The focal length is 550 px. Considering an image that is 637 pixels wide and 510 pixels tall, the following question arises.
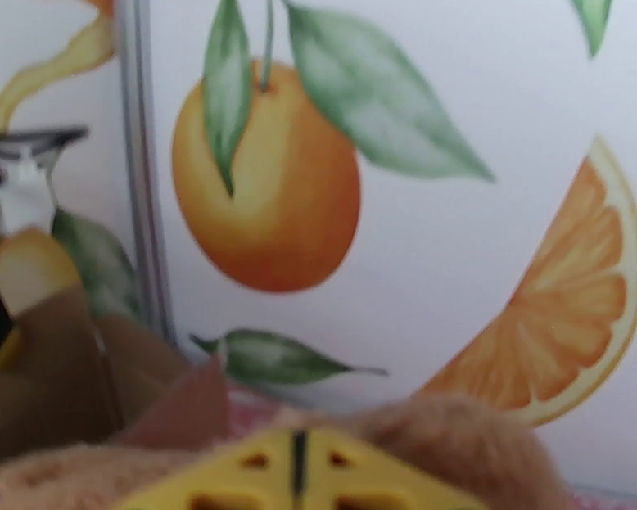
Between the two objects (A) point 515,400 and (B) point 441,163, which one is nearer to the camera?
(B) point 441,163

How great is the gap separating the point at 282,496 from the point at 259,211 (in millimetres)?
572

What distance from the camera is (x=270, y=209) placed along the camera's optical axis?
24.49 inches

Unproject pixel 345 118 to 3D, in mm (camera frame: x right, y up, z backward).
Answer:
(28, 135, -531)

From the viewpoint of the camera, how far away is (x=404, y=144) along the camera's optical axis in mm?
506

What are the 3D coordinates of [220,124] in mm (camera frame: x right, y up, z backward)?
(-115, 152, -622)

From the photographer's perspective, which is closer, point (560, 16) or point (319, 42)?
point (560, 16)

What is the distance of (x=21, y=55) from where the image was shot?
1.718 feet

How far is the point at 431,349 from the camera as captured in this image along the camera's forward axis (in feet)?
1.852

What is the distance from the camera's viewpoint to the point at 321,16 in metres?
0.506

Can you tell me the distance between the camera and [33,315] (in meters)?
0.352

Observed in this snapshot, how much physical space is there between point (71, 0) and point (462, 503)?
677 mm

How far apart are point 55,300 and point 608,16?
486 mm

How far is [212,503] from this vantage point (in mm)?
73

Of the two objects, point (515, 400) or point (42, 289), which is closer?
point (515, 400)

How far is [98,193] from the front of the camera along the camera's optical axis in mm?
672

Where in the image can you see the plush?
[469,450]

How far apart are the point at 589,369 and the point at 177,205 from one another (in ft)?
1.768
